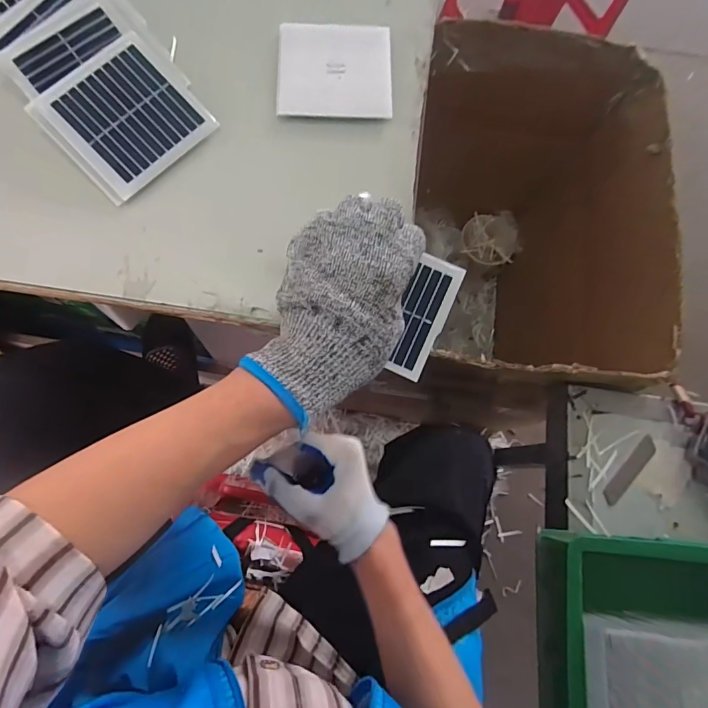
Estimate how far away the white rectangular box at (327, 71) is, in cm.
34.8
